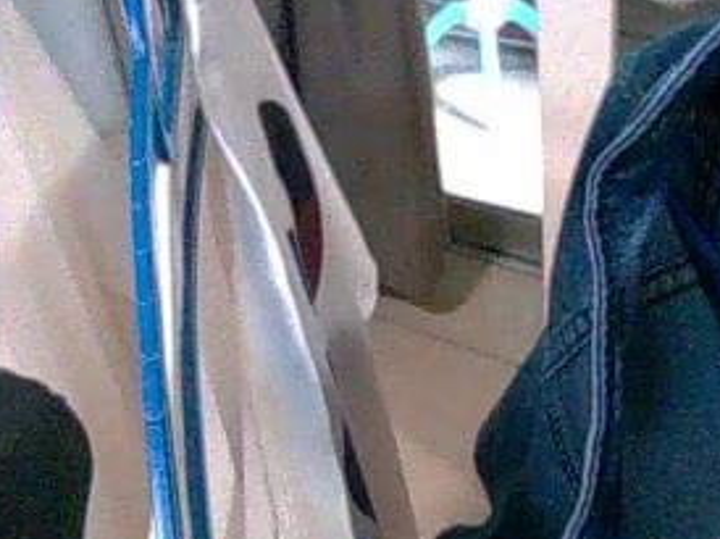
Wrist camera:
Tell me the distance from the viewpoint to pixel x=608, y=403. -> Pixel x=608, y=403 sits about 8.8 inches away.
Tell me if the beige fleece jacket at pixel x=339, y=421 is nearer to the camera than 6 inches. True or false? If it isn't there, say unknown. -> unknown
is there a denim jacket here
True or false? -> true
